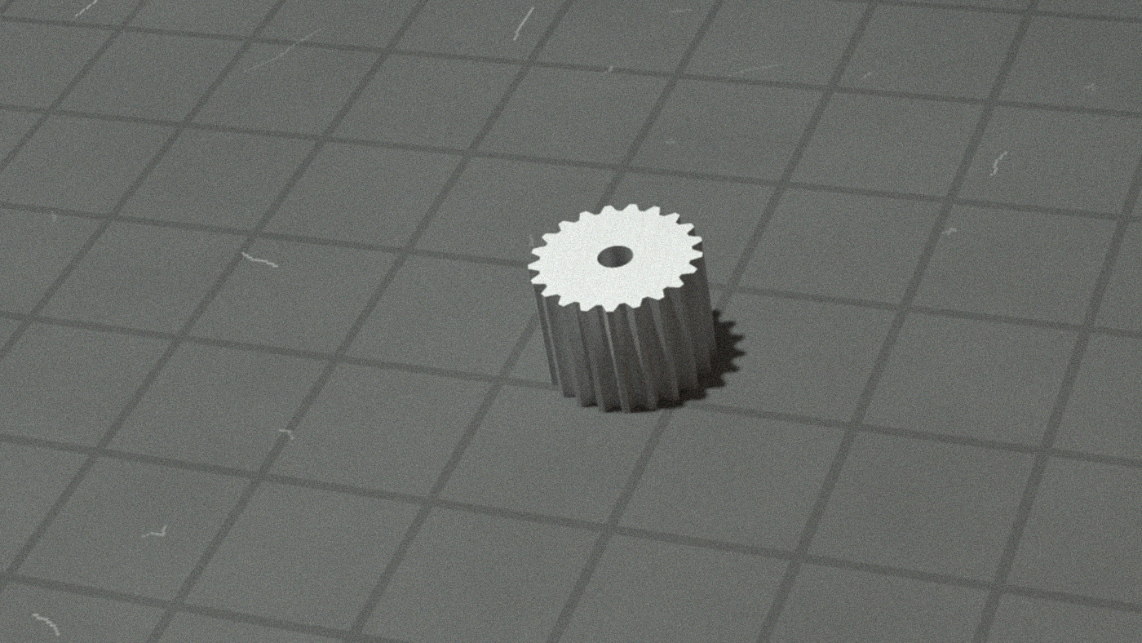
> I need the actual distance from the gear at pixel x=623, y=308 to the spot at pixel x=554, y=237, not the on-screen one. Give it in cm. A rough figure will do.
2
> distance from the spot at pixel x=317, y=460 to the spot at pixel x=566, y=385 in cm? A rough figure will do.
4
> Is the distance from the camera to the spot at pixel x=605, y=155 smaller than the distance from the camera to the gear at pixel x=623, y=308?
No.
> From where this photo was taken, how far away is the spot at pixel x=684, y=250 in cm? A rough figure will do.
44
